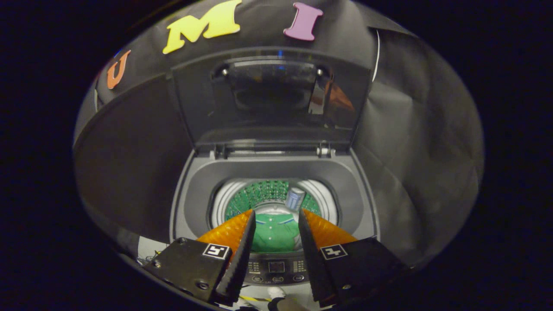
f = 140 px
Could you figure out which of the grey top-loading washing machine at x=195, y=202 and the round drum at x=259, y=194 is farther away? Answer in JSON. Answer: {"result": "round drum"}
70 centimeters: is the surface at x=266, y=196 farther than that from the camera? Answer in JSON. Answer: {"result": false}
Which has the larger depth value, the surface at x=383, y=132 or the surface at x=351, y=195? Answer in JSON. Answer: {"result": "surface at x=383, y=132"}
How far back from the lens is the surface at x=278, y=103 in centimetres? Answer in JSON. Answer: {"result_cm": 23}
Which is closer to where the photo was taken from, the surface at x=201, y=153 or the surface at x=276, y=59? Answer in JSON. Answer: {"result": "surface at x=276, y=59"}
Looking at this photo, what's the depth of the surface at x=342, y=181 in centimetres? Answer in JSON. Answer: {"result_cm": 29}
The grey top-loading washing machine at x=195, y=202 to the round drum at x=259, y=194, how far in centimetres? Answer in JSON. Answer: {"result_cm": 17}
